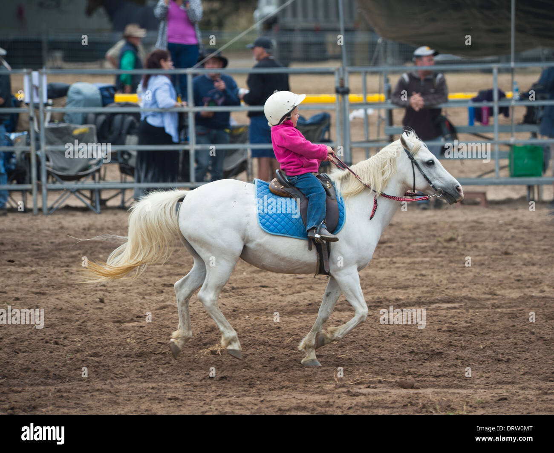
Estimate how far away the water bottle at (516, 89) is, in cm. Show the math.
Edges: (515, 81), (515, 99)
Actual size ≈ 33.4 cm
Size in the image = 99 − 81 = 18 px
Focal length ≈ 650 px
Depth = focal length × actual size / size in the image = 650 × 33.4 / 18 = 1206.1 cm
